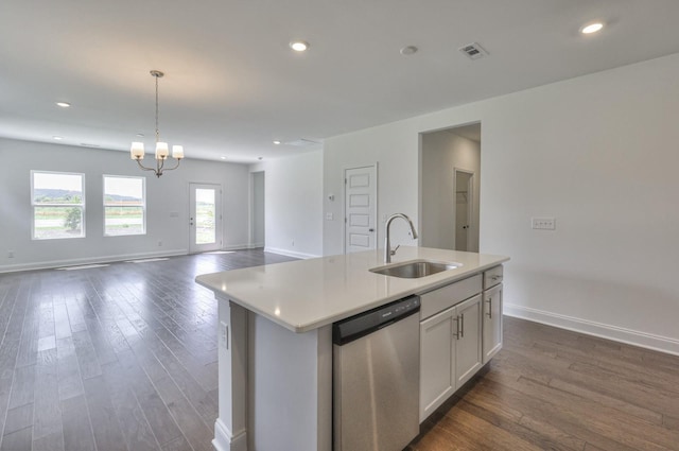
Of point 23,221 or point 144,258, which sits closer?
point 23,221

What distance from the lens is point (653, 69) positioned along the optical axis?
112 inches

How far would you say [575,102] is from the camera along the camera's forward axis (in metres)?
3.25

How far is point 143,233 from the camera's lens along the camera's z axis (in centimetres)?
785

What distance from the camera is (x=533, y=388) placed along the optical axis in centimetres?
224

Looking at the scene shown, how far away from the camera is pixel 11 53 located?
273 cm

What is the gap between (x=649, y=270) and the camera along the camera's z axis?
2889 mm

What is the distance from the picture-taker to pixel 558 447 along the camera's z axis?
1693 millimetres

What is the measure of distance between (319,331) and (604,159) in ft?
11.4

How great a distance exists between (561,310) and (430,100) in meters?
2.87

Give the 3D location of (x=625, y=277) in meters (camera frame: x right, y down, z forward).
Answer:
(2.78, 0.51, 3.01)

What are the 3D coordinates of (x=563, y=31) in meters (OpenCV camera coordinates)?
(1.75, -1.52, 2.42)

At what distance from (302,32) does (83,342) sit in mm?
3470

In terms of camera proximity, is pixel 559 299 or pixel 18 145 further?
pixel 18 145

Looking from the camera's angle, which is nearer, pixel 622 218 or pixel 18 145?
pixel 622 218

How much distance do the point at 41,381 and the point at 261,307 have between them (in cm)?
229

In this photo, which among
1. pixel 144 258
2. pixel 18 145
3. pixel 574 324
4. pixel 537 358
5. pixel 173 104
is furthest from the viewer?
pixel 144 258

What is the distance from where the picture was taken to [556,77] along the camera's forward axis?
3244mm

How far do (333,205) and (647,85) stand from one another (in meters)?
4.47

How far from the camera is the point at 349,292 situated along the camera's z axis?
60.7 inches

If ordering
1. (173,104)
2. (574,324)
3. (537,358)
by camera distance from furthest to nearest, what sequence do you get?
(173,104), (574,324), (537,358)

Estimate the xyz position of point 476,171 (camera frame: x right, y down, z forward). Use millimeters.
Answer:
(2843, -1120, 6414)

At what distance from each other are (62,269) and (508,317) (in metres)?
8.36
